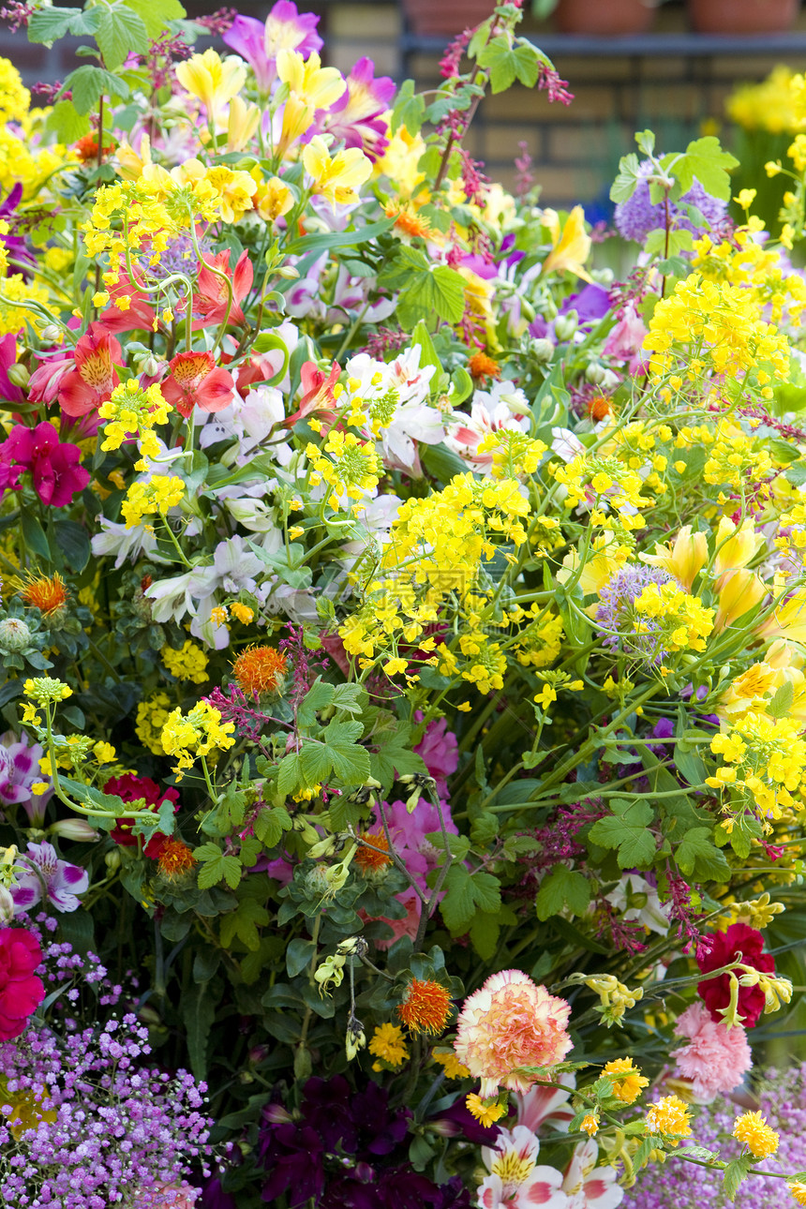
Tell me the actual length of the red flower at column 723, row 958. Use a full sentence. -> Physically, the red flower at column 723, row 958 is about 6.4 cm in length.
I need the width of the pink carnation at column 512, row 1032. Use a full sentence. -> The width across the pink carnation at column 512, row 1032 works out to 6.4 cm.
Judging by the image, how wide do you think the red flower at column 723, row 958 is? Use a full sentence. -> The red flower at column 723, row 958 is approximately 4.5 cm in width.
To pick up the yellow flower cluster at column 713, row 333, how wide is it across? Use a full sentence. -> The yellow flower cluster at column 713, row 333 is roughly 8.2 cm across.
